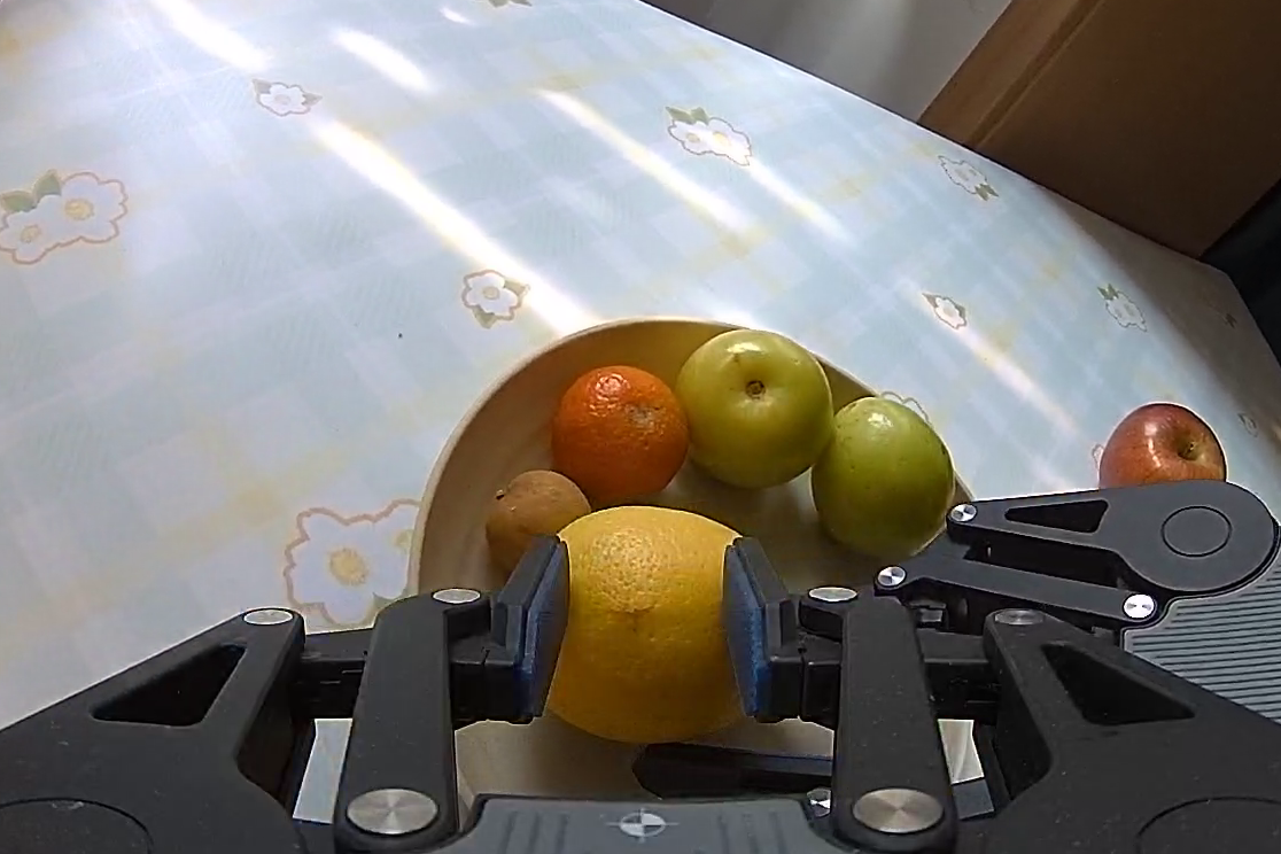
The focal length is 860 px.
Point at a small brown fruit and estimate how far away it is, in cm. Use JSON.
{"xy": [535, 503], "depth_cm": 20.4}
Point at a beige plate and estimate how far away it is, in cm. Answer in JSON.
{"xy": [542, 757], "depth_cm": 17.6}
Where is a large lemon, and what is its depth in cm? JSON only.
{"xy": [644, 664], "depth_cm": 15.1}
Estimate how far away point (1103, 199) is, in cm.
61.8
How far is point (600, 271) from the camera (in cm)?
30.6
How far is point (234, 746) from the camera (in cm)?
6.5
